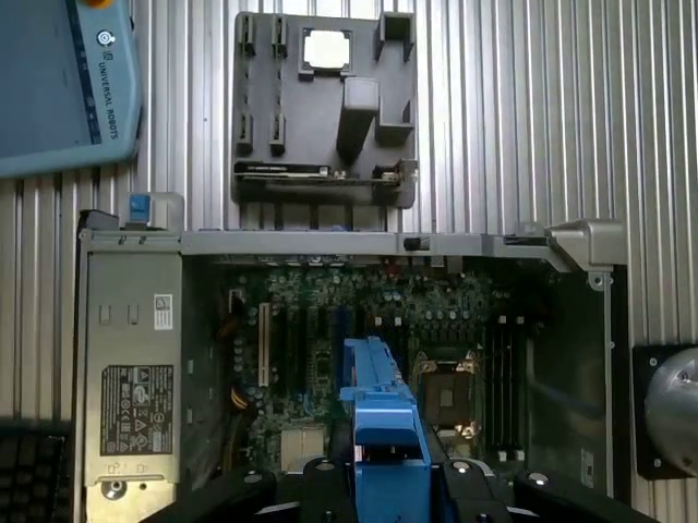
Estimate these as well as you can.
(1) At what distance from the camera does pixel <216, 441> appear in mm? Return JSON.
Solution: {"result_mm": 404}
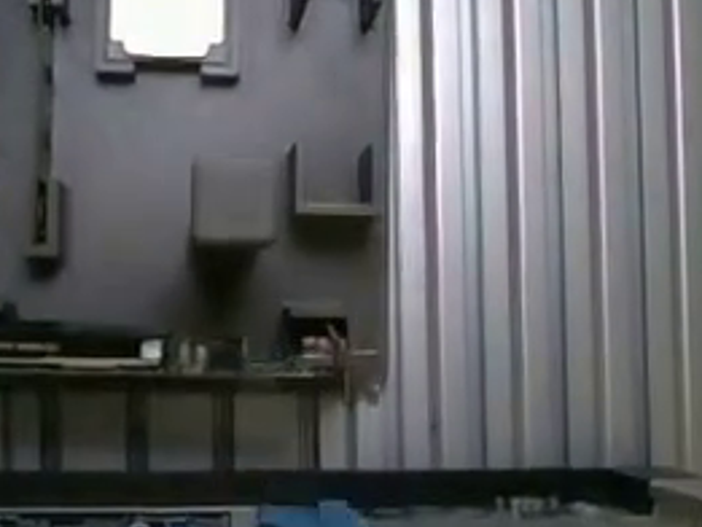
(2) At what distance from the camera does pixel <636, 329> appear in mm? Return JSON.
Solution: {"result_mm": 512}
